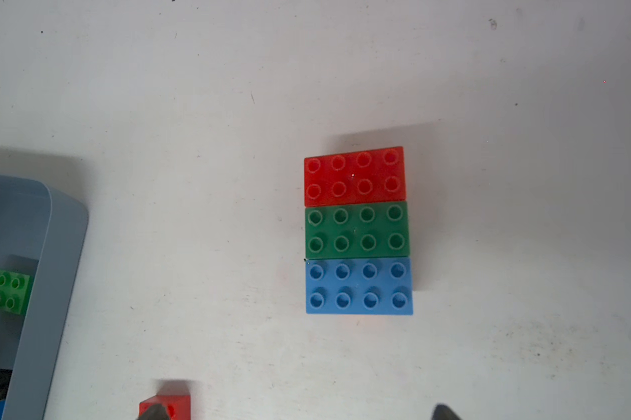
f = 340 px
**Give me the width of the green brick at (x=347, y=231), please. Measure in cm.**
I'd estimate 3.1 cm.

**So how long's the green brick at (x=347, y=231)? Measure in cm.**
Probably 6.2 cm.

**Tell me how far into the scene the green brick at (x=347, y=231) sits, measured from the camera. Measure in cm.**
20.8 cm from the camera.

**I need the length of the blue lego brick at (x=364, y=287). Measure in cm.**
Roughly 6.2 cm at its longest.

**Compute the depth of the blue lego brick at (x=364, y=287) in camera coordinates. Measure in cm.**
20.1 cm from the camera.

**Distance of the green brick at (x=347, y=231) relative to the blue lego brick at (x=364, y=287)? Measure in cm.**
Estimated: 3.4 cm.

